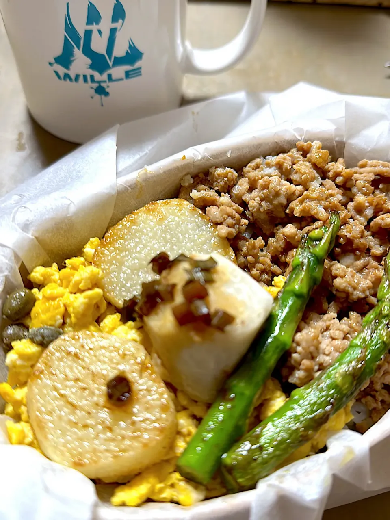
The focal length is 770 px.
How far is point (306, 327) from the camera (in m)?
0.285
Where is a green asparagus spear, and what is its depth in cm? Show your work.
Location: (258, 360)
Edge pixels: (191, 479), (337, 215)
Apparent size = √((337 − 191)² + (479 − 215)²) = 302 px
Actual size ≈ 10.7 cm
Depth = focal length × actual size ÷ apparent size = 770 × 10.7 ÷ 302 = 27.3 cm
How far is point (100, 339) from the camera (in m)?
0.280
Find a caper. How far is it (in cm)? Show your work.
Location: (44, 334)
Edge pixels: (29, 337), (61, 332)
Apparent size = √((61 − 29)² + (337 − 332)²) = 32 px
Actual size ≈ 1.2 cm
Depth = focal length × actual size ÷ apparent size = 770 × 1.2 ÷ 32 = 28.9 cm
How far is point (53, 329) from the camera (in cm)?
28.8
